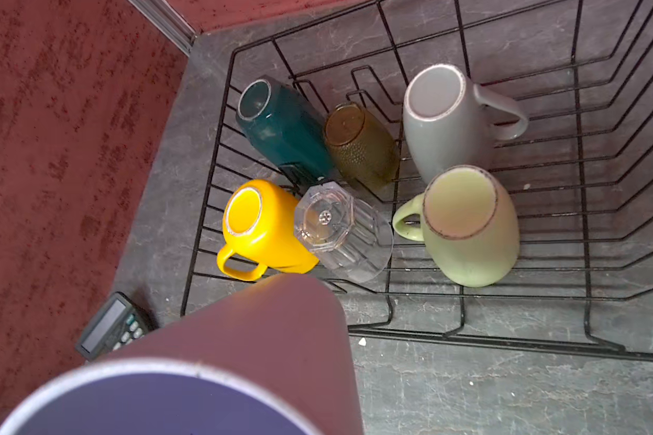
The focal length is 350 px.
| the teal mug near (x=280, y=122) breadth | 8 centimetres. |
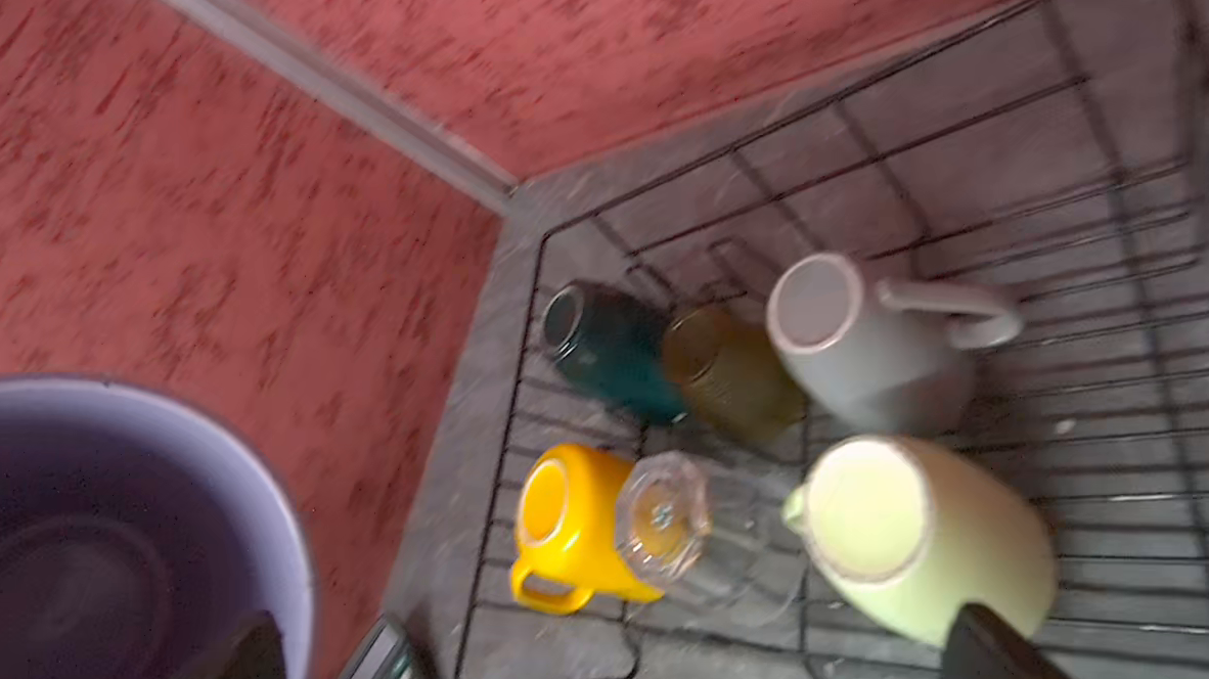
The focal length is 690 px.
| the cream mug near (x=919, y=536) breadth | 8 centimetres. |
